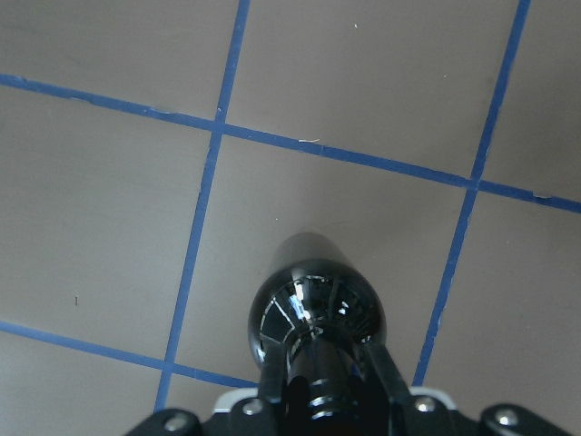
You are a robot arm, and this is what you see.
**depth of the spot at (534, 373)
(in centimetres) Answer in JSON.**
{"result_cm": 39.9}

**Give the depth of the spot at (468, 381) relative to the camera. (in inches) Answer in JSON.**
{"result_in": 15.9}

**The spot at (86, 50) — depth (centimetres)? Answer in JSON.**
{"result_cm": 38.9}

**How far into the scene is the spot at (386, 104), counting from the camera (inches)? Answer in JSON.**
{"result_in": 15.0}

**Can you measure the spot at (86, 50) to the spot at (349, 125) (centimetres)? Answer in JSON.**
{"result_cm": 25.4}

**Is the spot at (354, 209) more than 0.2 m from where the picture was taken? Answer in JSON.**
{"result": true}

